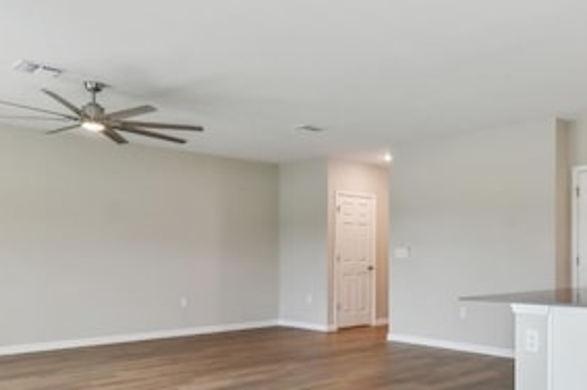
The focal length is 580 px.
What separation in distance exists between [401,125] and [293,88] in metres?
1.80

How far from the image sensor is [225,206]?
9.18 metres

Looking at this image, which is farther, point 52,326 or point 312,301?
point 312,301

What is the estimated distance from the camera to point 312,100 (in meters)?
5.81

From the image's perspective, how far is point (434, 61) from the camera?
453 centimetres

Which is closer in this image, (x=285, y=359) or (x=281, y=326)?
(x=285, y=359)

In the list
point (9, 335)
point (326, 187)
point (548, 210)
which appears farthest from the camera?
point (326, 187)

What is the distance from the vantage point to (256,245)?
9461 mm

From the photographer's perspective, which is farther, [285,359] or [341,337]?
[341,337]

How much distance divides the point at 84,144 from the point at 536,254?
5685mm

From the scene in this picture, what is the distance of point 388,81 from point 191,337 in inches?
196

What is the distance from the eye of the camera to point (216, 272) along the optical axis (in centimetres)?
898

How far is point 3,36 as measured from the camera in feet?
14.7

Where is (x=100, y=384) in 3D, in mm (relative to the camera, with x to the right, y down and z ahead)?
(-1710, 1728, 5354)

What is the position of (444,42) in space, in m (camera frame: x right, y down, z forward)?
(1.07, -1.04, 4.14)

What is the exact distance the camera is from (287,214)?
9.67 meters

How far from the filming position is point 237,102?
19.8 ft

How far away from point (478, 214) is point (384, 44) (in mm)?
3211

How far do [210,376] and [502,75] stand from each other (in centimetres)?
379

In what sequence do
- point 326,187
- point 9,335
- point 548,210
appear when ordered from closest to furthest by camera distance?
point 548,210 < point 9,335 < point 326,187

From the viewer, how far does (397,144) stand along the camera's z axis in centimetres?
777

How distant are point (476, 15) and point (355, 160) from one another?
5712mm

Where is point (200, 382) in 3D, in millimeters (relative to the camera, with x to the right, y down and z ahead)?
(-840, 1732, 5328)
